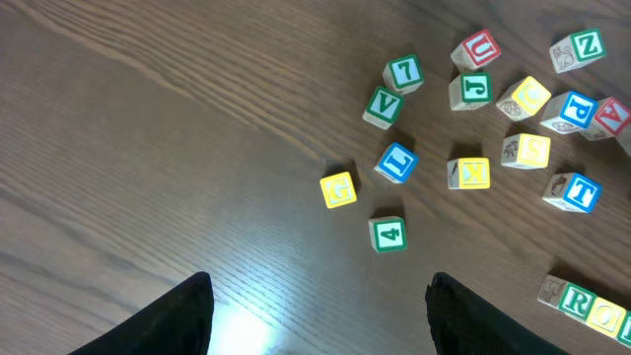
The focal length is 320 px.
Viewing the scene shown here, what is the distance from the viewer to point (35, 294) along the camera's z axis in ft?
1.14

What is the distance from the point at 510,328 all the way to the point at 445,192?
11.74 inches

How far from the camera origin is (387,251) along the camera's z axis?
13.45 inches

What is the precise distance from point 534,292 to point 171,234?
395mm

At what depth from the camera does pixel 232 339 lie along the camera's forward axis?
340 mm

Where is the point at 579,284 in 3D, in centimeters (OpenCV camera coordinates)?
(27.7, 11.3, 33.6)

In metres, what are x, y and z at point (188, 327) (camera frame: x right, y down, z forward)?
(-0.032, 0.038, 0.080)

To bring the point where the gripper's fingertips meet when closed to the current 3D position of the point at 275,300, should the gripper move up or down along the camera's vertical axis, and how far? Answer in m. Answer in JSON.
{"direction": "down", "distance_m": 0.097}

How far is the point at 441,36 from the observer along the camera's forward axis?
0.35 m

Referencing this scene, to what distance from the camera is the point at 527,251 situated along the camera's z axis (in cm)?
33.9

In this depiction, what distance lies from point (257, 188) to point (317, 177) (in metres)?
0.07

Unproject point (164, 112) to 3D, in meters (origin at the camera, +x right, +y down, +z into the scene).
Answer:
(-0.170, -0.072, 0.353)

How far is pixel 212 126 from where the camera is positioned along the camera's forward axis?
13.83 inches

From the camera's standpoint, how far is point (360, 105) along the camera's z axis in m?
0.35

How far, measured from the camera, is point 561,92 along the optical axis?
0.35 m

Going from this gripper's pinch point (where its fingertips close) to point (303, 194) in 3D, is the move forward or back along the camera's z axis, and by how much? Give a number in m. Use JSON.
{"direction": "forward", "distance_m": 0.251}

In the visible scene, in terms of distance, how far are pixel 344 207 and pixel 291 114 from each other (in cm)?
11.6

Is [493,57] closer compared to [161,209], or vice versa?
[493,57]

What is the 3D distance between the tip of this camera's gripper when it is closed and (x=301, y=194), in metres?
0.25

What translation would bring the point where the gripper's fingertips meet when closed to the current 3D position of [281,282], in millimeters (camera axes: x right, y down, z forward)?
(-38, 78, 247)

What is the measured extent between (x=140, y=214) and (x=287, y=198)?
162mm

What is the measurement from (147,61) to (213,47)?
0.08 m

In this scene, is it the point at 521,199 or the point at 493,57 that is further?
the point at 521,199

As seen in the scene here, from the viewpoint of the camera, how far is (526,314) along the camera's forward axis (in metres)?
0.34
